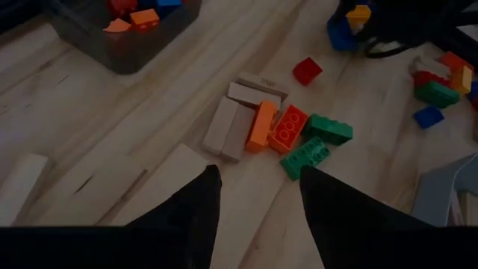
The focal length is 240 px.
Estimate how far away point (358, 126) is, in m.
0.39
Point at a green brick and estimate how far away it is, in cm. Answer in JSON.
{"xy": [309, 154], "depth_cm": 31.9}
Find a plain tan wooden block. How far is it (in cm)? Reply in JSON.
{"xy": [234, 145], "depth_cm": 30.1}
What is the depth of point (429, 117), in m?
0.41
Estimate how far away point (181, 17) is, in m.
0.34
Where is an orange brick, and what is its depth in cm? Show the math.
Pixel: (256, 145)
Edges: (253, 153), (271, 101)
Size in the image = sqrt((271 - 253)^2 + (153 - 101)^2) = 55 px
True size: about 7.2 cm
Depth = focal length * true size / size in the image = 240 * 7.2 / 55 = 31.4 cm
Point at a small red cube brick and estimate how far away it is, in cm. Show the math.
Pixel: (308, 69)
Edges: (298, 79), (315, 62)
Size in the image = sqrt((315 - 298)^2 + (79 - 62)^2) = 24 px
True size: about 3.7 cm
Depth = focal length * true size / size in the image = 240 * 3.7 / 24 = 37.0 cm
